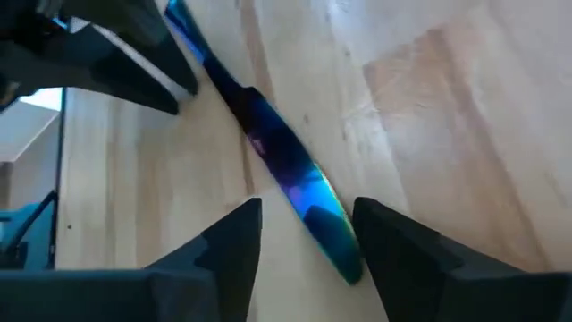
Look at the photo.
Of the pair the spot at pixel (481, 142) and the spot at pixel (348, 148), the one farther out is the spot at pixel (348, 148).
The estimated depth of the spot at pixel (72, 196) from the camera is 10 inches.
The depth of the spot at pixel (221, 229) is 3 inches.
